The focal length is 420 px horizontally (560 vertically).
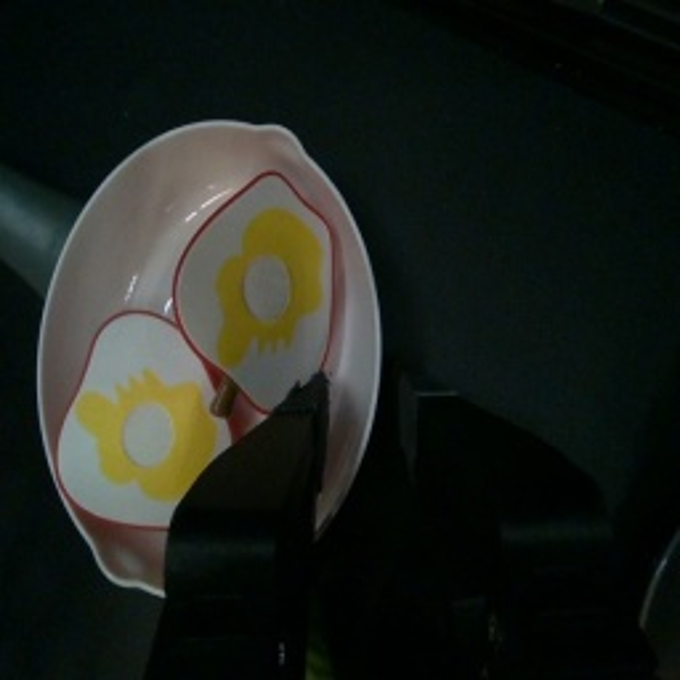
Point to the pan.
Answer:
(197,346)

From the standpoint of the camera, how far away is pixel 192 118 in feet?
0.561

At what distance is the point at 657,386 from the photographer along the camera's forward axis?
0.135 m

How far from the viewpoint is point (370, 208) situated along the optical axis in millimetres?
156

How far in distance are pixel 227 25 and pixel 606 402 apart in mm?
181

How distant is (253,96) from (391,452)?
118mm

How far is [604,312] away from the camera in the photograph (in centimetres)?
14.0

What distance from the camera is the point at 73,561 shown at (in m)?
0.158

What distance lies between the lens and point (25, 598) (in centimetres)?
16.0

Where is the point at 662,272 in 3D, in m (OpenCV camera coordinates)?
(0.108, -0.017, 0.139)

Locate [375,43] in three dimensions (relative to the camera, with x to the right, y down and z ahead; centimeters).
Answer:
(1.3, -8.7, 16.3)

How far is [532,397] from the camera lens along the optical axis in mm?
140

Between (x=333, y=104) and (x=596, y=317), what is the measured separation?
11.2cm

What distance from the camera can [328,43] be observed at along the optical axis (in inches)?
6.53
